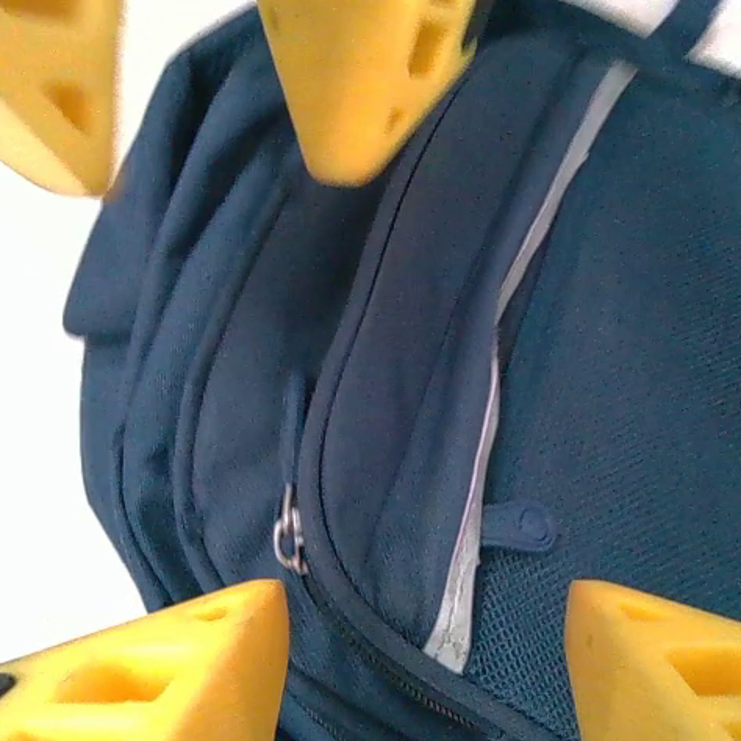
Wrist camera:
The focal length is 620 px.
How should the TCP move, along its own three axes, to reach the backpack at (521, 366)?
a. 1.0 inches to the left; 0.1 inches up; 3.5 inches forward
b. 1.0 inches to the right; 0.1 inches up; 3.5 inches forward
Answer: b. 1.0 inches to the right; 0.1 inches up; 3.5 inches forward
